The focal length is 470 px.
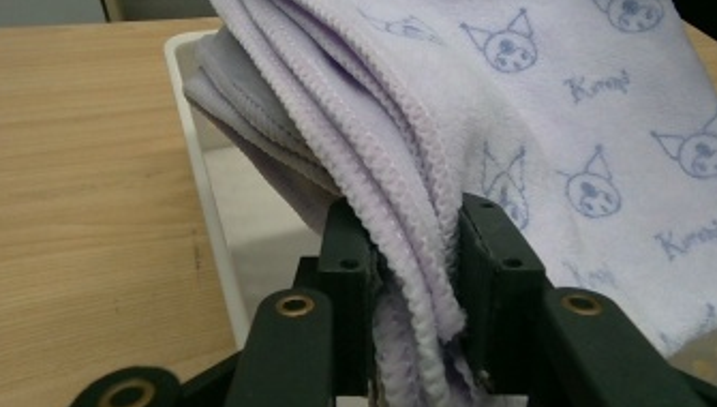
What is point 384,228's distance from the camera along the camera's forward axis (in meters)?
0.088

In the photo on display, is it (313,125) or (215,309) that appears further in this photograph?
(215,309)

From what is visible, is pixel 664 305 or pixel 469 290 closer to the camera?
pixel 469 290

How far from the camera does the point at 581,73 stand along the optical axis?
0.168 m

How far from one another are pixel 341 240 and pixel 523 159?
3.00 inches

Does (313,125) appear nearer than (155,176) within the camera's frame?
Yes

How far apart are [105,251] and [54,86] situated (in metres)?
0.173

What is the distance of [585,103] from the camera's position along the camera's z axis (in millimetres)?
165

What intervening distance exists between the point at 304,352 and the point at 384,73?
2.24 inches

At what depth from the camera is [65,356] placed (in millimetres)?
225

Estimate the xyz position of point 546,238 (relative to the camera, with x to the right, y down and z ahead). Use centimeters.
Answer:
(5.2, 1.0, 12.7)

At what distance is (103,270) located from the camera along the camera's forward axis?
258mm

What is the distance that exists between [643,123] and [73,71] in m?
0.398

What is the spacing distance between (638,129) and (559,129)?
0.099ft

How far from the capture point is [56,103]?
13.59 inches

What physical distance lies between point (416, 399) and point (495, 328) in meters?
0.021

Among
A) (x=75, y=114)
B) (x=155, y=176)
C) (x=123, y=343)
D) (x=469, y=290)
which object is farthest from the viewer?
(x=75, y=114)

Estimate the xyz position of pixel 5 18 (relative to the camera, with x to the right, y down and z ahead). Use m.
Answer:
(-0.868, -0.456, 1.147)

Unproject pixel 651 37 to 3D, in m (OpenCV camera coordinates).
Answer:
(0.111, -0.063, 0.173)

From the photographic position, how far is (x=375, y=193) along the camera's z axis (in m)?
0.089

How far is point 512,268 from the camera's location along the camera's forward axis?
0.249 ft

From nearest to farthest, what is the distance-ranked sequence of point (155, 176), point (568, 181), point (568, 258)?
point (568, 258) → point (568, 181) → point (155, 176)

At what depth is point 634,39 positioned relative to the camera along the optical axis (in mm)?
172
